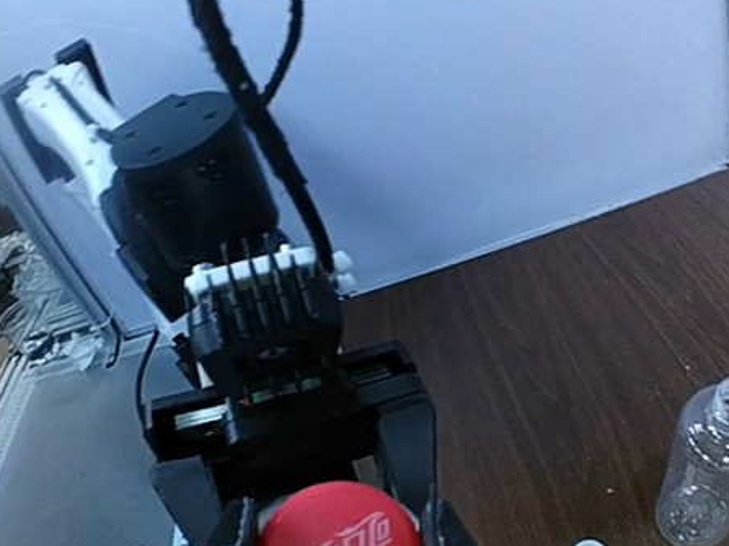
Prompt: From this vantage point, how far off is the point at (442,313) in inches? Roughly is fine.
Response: 26

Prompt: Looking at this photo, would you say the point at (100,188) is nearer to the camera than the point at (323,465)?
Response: no

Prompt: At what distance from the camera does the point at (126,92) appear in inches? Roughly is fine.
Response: 23

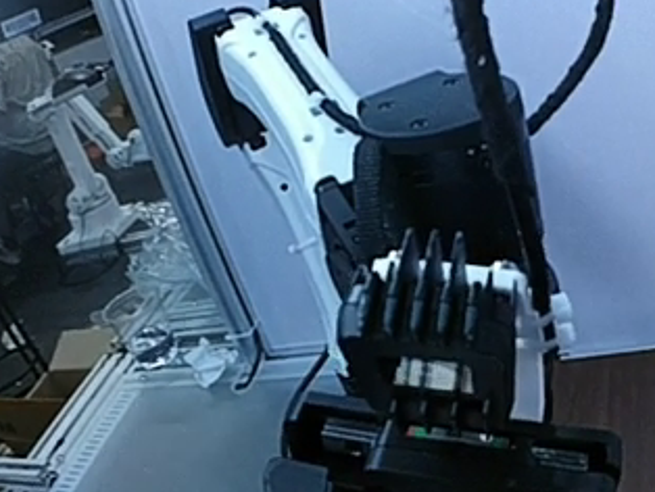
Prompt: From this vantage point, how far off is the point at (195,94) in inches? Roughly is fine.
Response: 29

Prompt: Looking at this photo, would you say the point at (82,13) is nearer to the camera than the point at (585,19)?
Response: no

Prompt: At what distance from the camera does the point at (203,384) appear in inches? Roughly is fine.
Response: 34

